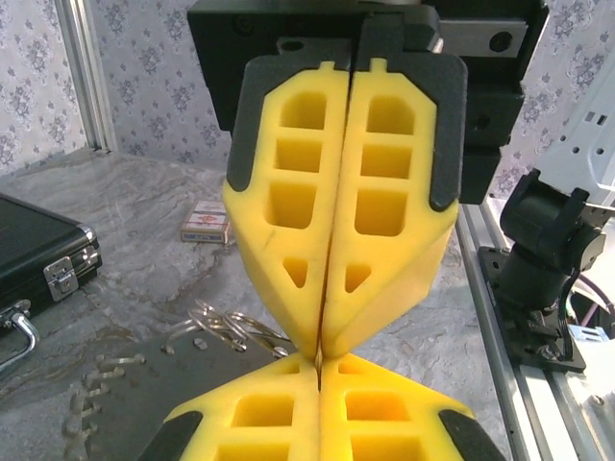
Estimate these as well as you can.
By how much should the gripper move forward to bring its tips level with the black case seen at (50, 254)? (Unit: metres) Approximately 0.235 metres
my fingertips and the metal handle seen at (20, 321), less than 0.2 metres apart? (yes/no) No
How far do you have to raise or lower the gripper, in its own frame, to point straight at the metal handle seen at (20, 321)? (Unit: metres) Down by 0.138 metres
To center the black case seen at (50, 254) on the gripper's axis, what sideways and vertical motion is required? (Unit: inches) Left by 9.8 inches and down by 3.9 inches
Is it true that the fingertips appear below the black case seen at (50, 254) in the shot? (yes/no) Yes
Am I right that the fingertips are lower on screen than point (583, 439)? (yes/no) No
